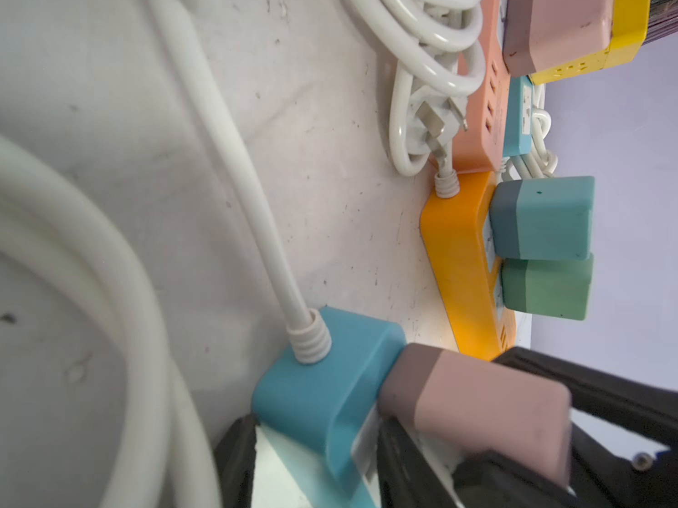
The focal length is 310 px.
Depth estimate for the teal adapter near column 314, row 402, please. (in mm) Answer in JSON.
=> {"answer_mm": 89}
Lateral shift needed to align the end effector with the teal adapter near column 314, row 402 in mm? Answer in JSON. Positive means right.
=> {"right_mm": -2}
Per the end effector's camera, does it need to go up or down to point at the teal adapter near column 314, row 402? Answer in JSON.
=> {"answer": "up"}
